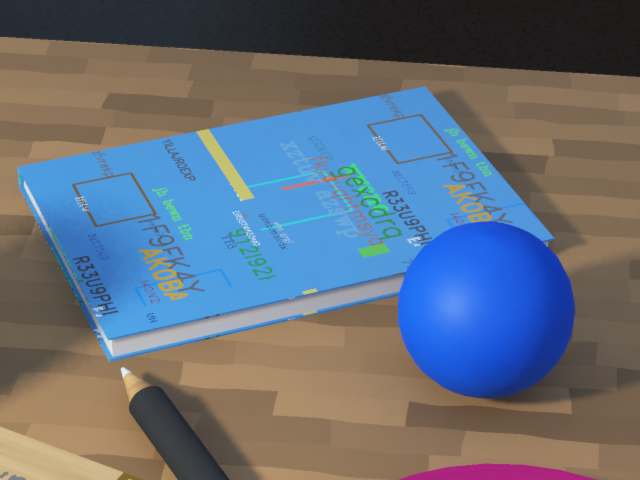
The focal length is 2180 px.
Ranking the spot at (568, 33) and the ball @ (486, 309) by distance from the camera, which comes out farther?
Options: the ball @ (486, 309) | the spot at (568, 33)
the spot at (568, 33)
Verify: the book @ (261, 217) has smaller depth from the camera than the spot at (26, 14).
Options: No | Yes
Yes
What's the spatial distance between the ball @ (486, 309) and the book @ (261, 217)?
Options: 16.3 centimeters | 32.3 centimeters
16.3 centimeters
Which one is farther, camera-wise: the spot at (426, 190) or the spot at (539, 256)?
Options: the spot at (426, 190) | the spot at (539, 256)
the spot at (426, 190)
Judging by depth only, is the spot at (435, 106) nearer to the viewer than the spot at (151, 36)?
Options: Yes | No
Yes
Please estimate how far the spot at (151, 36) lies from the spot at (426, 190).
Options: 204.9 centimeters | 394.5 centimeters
204.9 centimeters
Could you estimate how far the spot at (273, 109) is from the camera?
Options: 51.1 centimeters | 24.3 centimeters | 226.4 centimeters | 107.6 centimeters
107.6 centimeters
